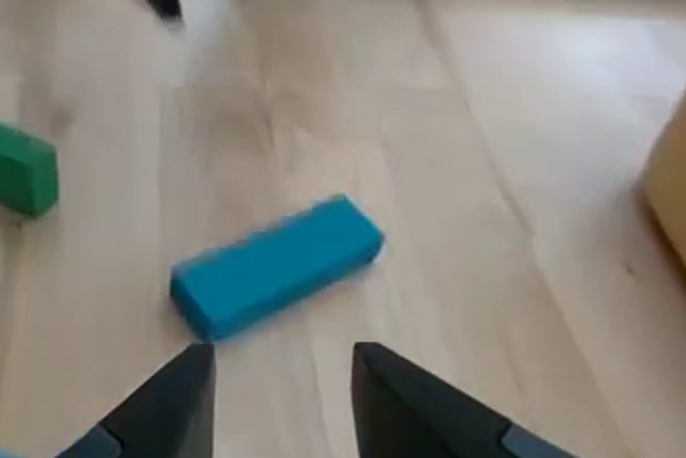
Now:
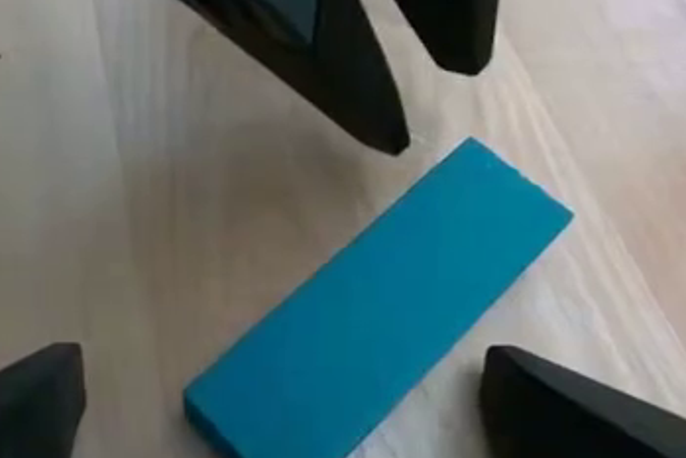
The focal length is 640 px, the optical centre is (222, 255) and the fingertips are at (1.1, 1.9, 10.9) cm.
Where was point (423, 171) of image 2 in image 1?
[314, 203]
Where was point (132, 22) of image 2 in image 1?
[178, 115]
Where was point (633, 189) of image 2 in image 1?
[434, 250]
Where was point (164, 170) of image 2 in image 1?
[182, 182]
